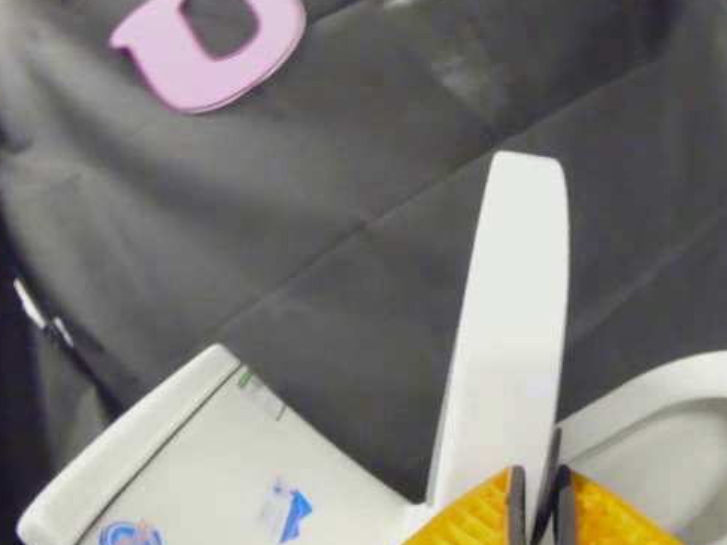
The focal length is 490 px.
Judging by depth only, is the tank at <199, 489> nearer to the viewer than the point at <187, 296>? Return JSON. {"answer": true}
Please report the distance between the lens and the point at <217, 433>. Report lengths in cm. Return JSON. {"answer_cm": 40.4}
How far away does the point at <700, 276> sit from the point where this was shot in cm? Return JSON. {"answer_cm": 69.0}
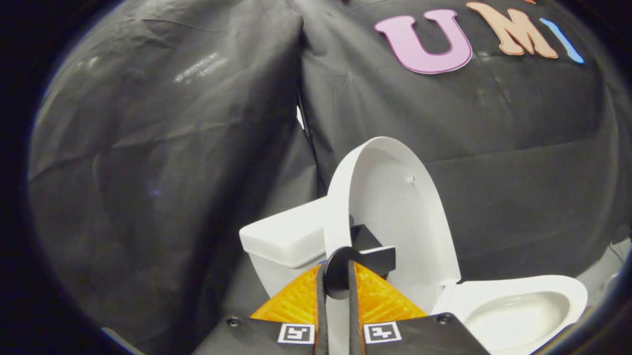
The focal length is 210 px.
Please report the distance between the lens and the point at <243, 48>. Report lengths in cm. Return JSON. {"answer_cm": 47.2}
How far away does the point at <418, 72> sit from the point where this was shot in cm? Return JSON. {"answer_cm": 51.5}
